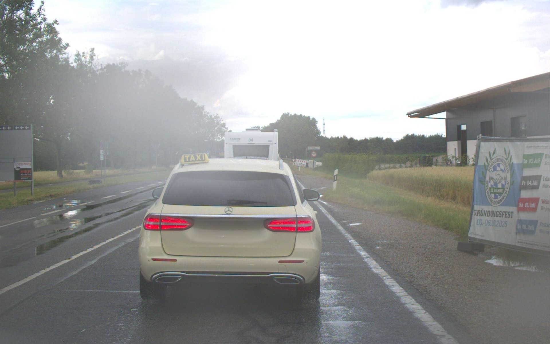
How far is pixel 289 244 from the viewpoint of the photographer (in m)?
9.00

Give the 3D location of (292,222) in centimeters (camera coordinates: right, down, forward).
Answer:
(17, 49, 893)

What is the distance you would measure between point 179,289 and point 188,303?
0.15m

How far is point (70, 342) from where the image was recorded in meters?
8.18

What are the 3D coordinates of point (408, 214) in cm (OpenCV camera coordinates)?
(363, 122, 2635)

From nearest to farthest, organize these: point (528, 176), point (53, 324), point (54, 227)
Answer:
point (53, 324) → point (528, 176) → point (54, 227)

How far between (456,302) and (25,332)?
4.74 m

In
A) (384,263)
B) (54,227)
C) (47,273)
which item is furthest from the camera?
(54,227)

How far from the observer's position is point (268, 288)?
29.3 ft

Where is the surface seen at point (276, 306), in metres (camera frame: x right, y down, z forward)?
(0.03, 1.24, 8.89)

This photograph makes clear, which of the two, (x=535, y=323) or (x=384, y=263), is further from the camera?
(x=384, y=263)

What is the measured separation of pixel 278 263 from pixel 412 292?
8.24 ft

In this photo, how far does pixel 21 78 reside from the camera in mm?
60154

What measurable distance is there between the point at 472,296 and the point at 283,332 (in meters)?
3.25

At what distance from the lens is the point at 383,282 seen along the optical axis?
11.8 m

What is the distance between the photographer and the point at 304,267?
8972 mm

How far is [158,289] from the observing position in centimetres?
915

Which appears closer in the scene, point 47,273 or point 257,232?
point 257,232

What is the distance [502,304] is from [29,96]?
160 ft

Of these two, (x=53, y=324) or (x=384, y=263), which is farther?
(x=384, y=263)

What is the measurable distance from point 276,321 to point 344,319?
0.62m

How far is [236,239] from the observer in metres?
9.03

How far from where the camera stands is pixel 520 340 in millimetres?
8553
